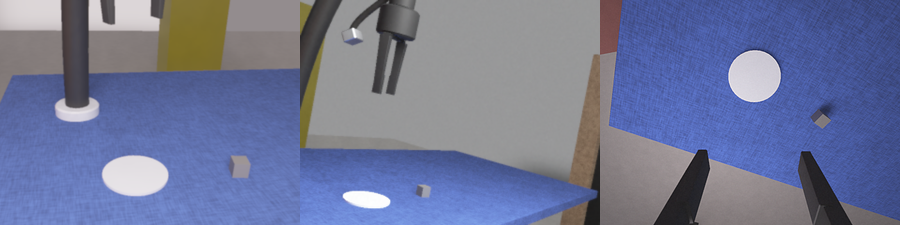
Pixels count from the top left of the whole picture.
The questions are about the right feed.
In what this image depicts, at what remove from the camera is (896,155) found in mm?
423

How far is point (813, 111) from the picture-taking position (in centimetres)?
36.5

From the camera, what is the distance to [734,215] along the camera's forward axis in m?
1.543

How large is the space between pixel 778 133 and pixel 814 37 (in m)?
0.205

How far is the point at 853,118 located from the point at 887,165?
0.606 feet

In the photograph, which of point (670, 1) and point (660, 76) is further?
point (660, 76)

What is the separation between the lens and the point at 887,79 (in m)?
0.337

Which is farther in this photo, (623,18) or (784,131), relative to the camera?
(784,131)

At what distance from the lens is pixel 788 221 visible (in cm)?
159.3

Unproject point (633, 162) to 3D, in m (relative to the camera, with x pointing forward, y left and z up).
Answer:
(1.253, 0.852, -0.364)

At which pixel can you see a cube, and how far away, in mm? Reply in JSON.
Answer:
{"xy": [820, 118], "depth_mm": 346}

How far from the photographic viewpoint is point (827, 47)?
309 millimetres

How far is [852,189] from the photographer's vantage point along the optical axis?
0.474m

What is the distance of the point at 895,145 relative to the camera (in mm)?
408

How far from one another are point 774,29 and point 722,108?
17.9cm

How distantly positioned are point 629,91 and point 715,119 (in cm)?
17.6

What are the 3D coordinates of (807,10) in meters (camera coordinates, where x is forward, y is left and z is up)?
(0.282, -0.094, 0.168)

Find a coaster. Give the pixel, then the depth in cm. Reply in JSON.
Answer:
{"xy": [754, 76], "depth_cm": 32.6}

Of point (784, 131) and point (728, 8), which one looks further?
point (784, 131)
